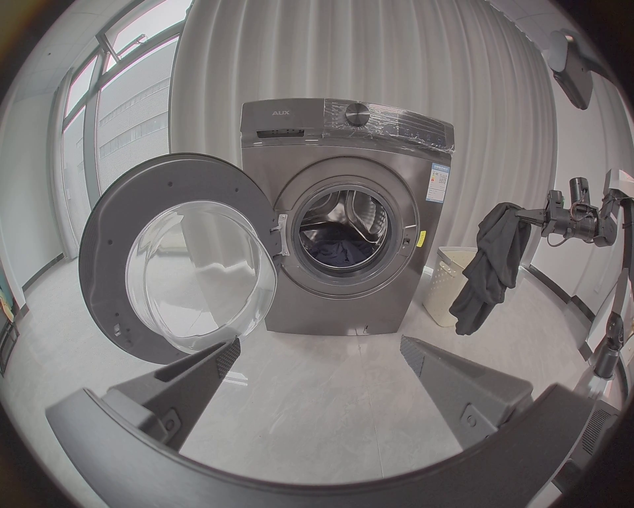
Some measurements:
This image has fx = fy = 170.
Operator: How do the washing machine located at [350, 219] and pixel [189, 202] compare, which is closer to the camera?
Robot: Pixel [189, 202] is closest.
